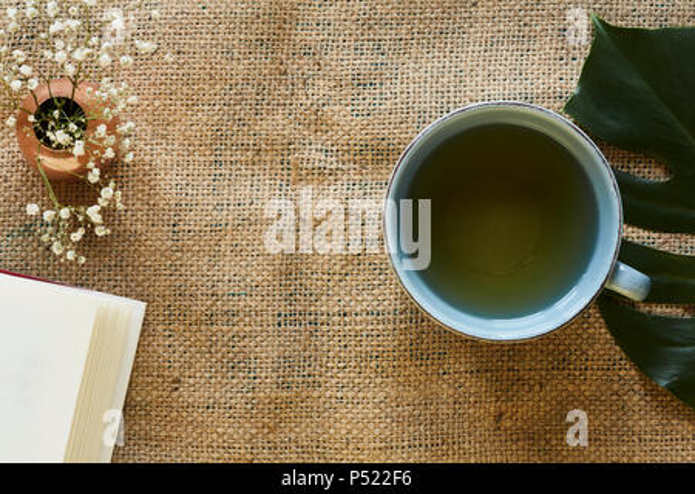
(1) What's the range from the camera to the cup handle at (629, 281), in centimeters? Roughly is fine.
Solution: approx. 41 cm
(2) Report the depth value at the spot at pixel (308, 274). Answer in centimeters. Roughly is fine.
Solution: approx. 47 cm
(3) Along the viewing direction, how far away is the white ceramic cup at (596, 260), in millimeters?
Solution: approx. 413 mm
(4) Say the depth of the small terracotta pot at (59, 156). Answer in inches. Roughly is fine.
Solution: approx. 18 in
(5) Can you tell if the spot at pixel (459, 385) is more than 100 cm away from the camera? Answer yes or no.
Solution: no
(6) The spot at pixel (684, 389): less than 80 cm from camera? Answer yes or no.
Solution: yes
